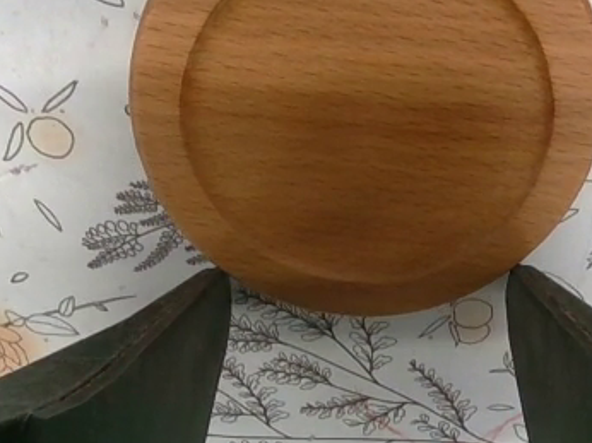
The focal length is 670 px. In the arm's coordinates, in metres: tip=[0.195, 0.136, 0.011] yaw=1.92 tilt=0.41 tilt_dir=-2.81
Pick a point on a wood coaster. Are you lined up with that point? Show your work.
Wood coaster: at (367, 77)
Going straight down, the gripper lands at: (367, 282)
Error right in the picture ~ -0.001 m
Error up in the picture ~ 0.048 m
Picture right, in the arm's axes = (cos(yaw), sin(yaw)) = (cos(1.92), sin(1.92)) = (-0.342, 0.940)
Picture up, in the arm's axes = (-sin(yaw), cos(yaw)) = (-0.940, -0.342)
Move = error right * picture right + error up * picture up = -0.001 * (-0.342, 0.940) + 0.048 * (-0.940, -0.342) = (-0.045, -0.017) m
Goal = tip + move = (0.195, 0.136) + (-0.045, -0.017) = (0.150, 0.119) m
Length of the move = sqrt((-0.045)**2 + (-0.017)**2) = 0.048 m
Lined up (within 0.02 m)? 0.048 >= 0.02, so no
